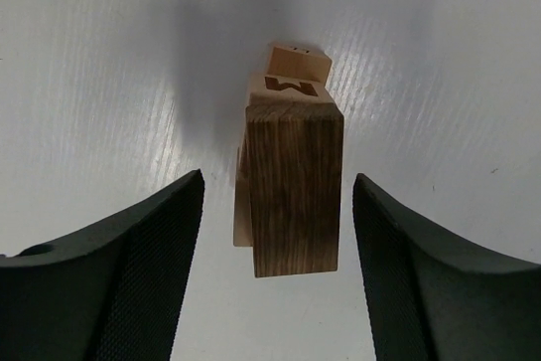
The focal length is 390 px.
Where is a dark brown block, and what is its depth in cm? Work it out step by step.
Pixel: (294, 192)
Opposite edges: (294, 102), (294, 273)
Apparent size = 273 - 102 = 171 px
Actual size ≈ 6.0 cm
Depth = focal length * actual size / apparent size = 390 * 6.0 / 171 = 13.7 cm
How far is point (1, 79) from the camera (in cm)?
16.0
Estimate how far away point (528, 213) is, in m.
0.217
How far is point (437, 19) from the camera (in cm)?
17.0
